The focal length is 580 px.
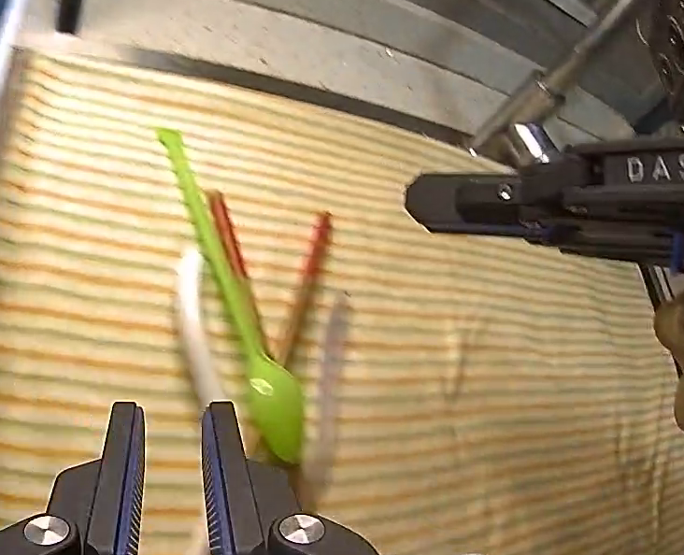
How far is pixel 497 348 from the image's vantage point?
0.329m

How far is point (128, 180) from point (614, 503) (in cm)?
35.3

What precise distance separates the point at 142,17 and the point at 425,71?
0.281 m

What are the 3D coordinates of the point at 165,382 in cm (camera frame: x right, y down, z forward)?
(-6.7, 4.1, 21.4)

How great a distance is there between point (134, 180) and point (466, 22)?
40.8 centimetres

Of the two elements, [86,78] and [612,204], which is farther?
[86,78]

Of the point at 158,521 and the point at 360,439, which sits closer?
the point at 158,521

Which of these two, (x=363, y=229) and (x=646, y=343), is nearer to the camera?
(x=363, y=229)

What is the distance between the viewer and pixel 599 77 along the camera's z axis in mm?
636

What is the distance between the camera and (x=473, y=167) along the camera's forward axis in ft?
1.346

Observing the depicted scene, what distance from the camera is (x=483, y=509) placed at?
27.1cm

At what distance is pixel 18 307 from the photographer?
0.628 feet

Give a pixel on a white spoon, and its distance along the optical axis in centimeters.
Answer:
[196, 332], 21.6 centimeters

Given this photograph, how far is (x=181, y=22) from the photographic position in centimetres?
38.3

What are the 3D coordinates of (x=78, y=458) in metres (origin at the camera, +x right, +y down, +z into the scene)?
(-0.090, 0.065, 0.180)

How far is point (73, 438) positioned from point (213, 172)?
0.492ft

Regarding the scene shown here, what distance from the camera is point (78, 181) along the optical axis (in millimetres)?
231

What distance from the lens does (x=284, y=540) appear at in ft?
0.254
